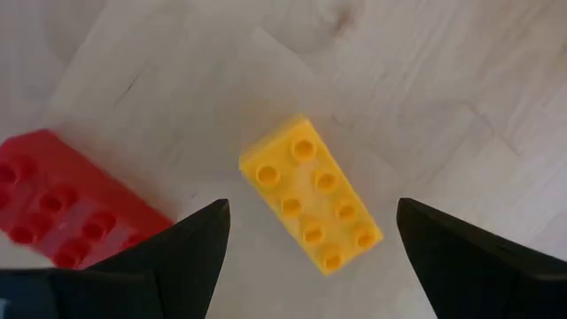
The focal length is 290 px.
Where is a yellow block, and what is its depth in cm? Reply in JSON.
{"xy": [311, 206], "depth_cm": 11.0}
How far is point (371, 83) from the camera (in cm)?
11.9
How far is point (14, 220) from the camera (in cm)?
9.3
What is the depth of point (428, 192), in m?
0.138
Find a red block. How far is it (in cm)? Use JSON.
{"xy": [67, 208], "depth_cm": 9.6}
